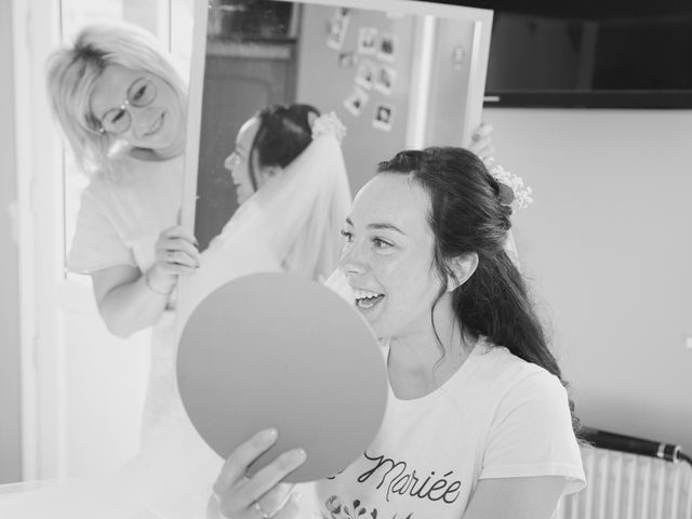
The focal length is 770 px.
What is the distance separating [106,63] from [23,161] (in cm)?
113

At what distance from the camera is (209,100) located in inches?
61.4

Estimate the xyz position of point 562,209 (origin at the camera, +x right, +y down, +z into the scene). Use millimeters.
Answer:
(627, -146, 2223)

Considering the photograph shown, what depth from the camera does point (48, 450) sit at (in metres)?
2.98

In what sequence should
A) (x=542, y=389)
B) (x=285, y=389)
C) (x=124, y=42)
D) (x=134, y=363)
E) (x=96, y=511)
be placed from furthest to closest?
(x=134, y=363) > (x=124, y=42) > (x=96, y=511) > (x=542, y=389) > (x=285, y=389)

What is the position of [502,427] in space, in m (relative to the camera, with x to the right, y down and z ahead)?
(0.22, 0.24, 1.09)

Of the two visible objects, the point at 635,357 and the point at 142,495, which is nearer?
the point at 142,495

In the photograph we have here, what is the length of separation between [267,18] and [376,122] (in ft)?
1.02

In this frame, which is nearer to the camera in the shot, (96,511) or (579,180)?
(96,511)

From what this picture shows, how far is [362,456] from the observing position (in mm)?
1186

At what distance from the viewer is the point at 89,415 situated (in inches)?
116

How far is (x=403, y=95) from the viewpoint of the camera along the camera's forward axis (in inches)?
65.4

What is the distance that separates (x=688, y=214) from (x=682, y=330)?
0.31 metres

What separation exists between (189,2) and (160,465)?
157cm

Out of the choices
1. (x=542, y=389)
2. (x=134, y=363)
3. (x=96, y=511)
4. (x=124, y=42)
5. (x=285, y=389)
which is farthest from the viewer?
(x=134, y=363)

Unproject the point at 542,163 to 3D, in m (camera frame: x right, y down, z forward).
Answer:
(0.57, -0.28, 2.24)

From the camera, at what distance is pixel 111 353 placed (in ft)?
9.39

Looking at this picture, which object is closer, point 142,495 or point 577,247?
point 142,495

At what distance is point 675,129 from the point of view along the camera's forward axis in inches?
81.0

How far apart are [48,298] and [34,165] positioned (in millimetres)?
499

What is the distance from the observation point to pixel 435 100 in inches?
65.9

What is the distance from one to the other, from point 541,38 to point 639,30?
0.82ft

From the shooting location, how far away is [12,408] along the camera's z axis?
116 inches
